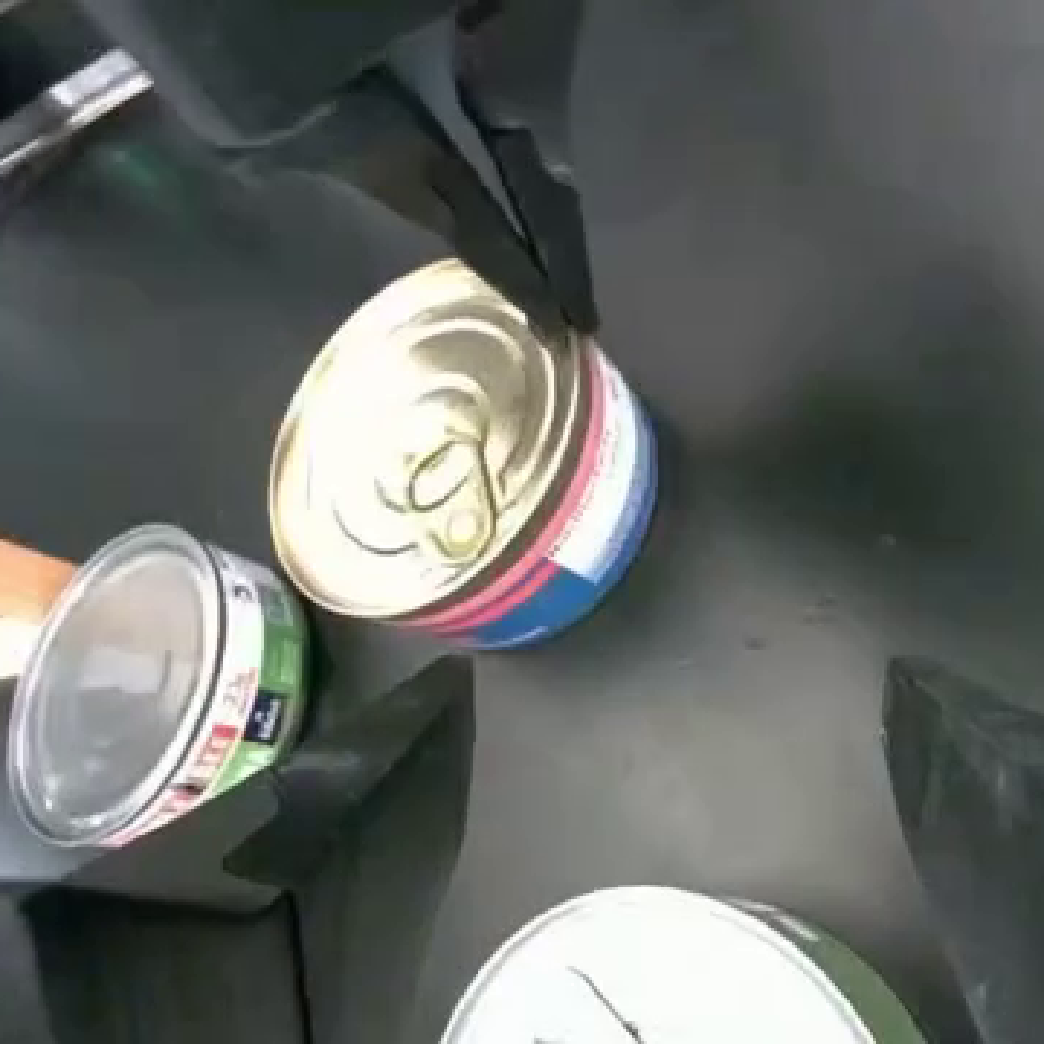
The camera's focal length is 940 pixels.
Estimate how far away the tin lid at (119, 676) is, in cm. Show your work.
True span ≈ 8.5 cm
Endpoints: (48, 839), (184, 532)
Span in pixels = sqrt((184 - 48)^2 + (839 - 532)^2) = 336 px
Depth = focal length * true span / span in pixels = 940 * 8.5 / 336 = 23.8 cm
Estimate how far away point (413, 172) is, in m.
0.153
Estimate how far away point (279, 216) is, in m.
0.353
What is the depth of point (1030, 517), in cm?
17.8
